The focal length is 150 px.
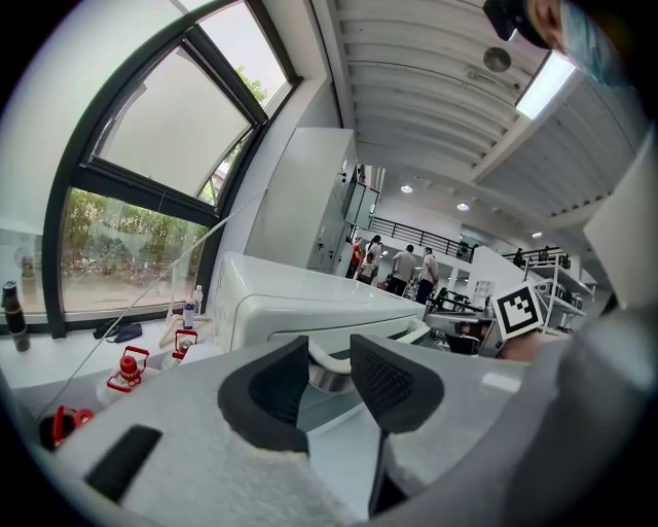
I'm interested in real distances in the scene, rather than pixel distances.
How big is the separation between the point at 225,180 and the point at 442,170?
2.576 meters

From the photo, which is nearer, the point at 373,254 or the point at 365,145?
the point at 365,145

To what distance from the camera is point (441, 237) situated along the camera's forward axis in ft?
18.588

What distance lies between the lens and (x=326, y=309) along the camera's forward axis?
0.443ft

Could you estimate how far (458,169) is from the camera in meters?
1.655

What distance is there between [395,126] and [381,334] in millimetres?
2399

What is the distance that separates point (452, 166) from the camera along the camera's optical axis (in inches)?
65.96

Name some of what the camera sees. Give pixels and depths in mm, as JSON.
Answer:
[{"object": "handle", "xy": [324, 359], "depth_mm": 113}]

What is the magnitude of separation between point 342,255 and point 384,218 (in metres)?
5.566

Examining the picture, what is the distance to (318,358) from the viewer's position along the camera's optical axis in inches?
4.46

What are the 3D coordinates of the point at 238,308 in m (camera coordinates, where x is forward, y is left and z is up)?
(0.100, 0.066, -0.036)

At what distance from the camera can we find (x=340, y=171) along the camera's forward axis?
829 mm

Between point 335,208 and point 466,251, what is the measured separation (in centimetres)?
747.1

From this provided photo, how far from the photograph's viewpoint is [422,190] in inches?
221.95

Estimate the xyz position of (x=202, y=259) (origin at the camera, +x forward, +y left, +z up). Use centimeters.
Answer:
(90.6, 88.9, -0.7)

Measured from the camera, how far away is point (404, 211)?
20.034 ft

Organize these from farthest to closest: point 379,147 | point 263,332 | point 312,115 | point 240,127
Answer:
point 379,147, point 312,115, point 240,127, point 263,332
